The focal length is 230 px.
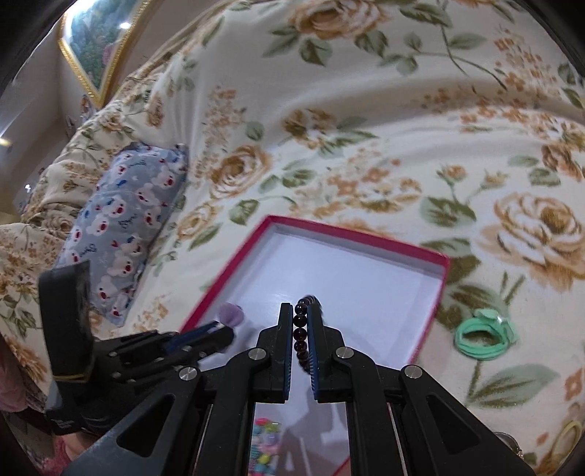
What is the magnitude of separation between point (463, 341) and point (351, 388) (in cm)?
11.9

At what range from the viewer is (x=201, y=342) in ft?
0.509

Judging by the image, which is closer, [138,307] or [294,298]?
[294,298]

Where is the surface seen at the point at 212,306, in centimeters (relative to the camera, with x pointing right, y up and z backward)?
(-9.9, -6.5, -24.5)

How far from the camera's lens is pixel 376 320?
170 mm

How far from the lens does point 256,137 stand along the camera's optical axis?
0.421 metres

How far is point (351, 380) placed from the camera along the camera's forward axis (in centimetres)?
6.3

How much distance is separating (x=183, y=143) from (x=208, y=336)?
622 millimetres

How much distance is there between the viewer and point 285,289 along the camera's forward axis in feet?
0.758

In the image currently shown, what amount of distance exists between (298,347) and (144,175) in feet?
2.118

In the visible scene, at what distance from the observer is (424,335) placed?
0.125m

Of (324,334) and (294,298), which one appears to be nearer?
(324,334)

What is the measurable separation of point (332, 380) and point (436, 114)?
0.399 meters

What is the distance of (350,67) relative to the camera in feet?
0.914

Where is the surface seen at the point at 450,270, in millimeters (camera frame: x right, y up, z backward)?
(134, -17, -163)

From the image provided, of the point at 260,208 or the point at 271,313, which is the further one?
the point at 260,208

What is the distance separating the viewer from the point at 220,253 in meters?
0.356
